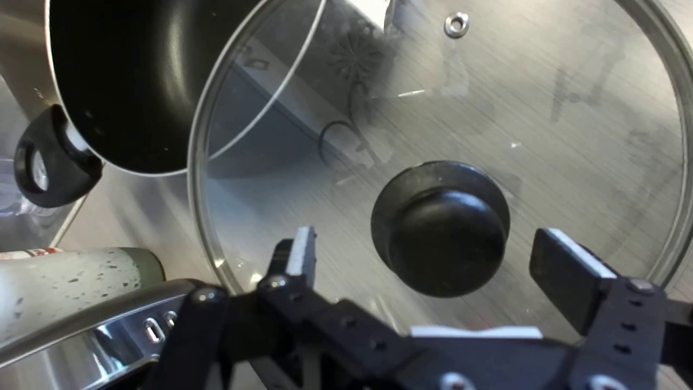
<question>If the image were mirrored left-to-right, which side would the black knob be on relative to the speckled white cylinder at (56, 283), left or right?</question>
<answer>Left.</answer>
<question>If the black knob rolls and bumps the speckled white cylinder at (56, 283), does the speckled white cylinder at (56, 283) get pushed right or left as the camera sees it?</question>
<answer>Left.</answer>
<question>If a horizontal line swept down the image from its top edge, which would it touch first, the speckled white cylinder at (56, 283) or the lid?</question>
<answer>The lid.</answer>
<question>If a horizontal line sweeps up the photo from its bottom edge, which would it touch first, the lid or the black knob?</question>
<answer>The black knob.</answer>
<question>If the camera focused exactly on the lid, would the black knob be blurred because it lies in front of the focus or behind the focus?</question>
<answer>In front of the focus.</answer>
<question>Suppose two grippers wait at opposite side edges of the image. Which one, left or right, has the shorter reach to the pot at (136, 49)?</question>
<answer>Left.</answer>
